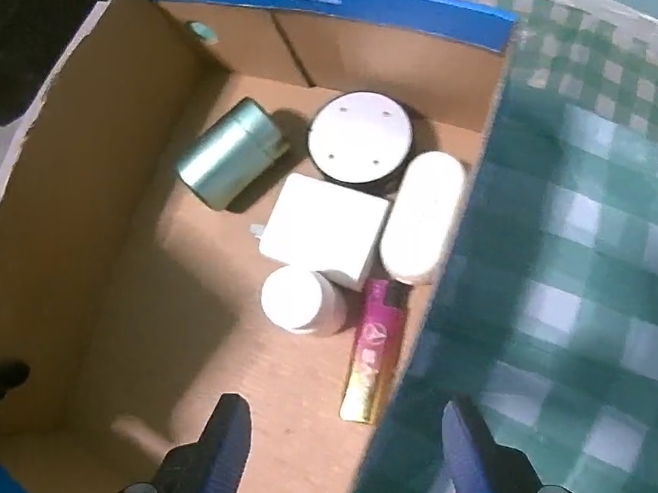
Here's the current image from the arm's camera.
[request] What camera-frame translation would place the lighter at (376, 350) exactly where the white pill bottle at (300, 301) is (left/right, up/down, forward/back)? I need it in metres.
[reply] 0.037 meters left; 0.027 meters up; 0.036 meters back
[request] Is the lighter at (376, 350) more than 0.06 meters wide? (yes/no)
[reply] no
